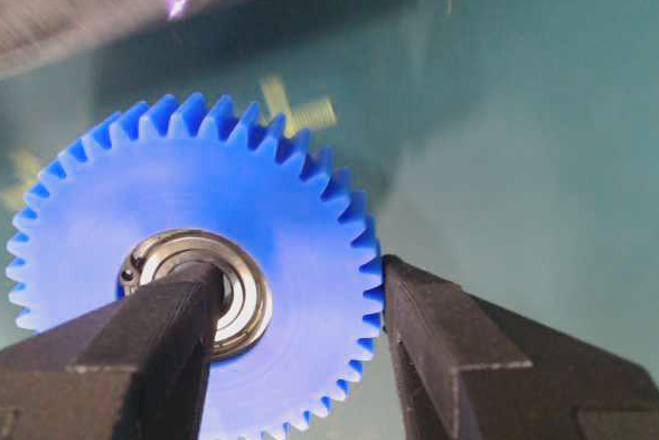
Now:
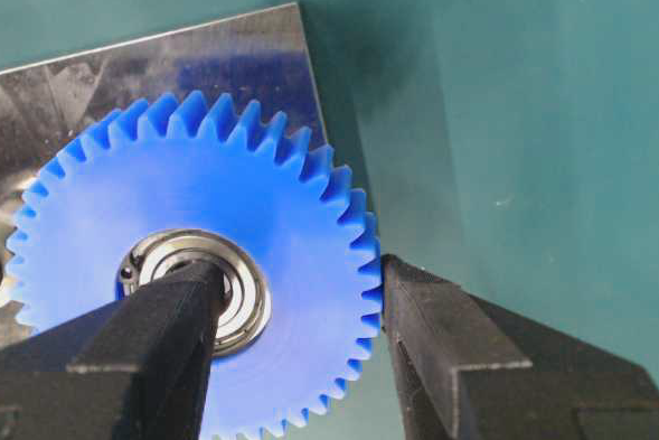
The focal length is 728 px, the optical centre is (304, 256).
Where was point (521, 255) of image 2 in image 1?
out of view
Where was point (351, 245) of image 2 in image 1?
moved
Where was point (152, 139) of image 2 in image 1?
moved
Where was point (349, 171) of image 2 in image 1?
moved
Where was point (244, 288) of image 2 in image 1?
moved
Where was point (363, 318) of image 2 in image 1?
moved
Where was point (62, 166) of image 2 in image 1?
moved
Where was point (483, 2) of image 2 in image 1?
out of view
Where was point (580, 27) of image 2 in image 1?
out of view
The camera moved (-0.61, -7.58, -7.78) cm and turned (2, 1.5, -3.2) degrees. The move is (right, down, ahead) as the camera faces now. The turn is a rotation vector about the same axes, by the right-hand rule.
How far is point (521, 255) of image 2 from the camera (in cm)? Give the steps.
In image 1: out of view, so can't triangulate
Depth ≈ 25.8 cm
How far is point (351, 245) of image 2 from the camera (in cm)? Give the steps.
In image 1: it moved, so can't triangulate
Depth ≈ 15.0 cm
